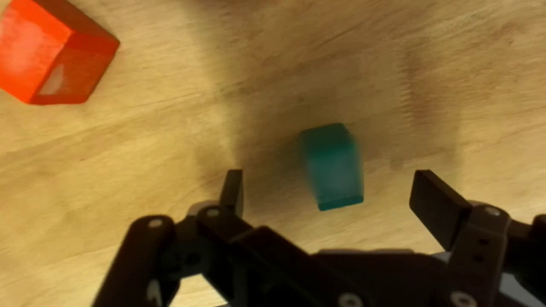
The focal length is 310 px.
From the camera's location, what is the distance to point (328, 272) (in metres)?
0.076

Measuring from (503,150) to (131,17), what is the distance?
8.55 inches

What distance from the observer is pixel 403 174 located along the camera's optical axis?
0.621 feet

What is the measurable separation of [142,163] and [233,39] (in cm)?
8.9

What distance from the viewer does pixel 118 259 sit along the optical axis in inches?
3.50

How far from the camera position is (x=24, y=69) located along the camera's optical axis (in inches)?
5.11

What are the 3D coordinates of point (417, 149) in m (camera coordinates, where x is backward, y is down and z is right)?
(-0.183, -0.004, 0.084)

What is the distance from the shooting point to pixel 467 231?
96 millimetres

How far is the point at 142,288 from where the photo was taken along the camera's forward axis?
7.9cm

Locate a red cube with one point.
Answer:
(55, 55)

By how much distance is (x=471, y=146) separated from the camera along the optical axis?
0.601ft

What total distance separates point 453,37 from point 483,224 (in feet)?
0.331

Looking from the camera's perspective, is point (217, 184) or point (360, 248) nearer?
point (217, 184)

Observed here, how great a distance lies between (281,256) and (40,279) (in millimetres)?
215

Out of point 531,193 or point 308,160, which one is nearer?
point 308,160

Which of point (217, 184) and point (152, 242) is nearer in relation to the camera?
point (152, 242)

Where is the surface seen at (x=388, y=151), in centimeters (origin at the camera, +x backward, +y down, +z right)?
(-18.3, -0.2, 6.7)

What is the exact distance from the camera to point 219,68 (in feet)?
0.536
